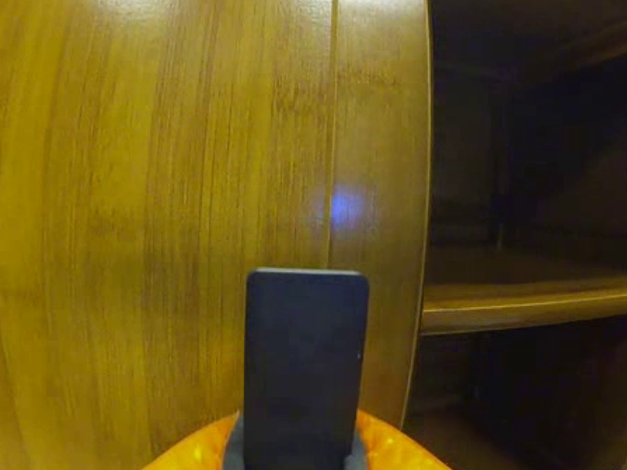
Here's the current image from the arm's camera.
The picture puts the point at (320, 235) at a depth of 15 centimetres.
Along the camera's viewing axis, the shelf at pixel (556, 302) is 21 centimetres out.
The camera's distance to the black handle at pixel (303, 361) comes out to 12 centimetres.
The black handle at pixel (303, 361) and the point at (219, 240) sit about 6 centimetres from each other.
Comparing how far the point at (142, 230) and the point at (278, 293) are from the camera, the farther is the point at (142, 230).
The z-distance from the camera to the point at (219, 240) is 15 centimetres.
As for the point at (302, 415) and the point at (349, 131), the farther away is the point at (349, 131).
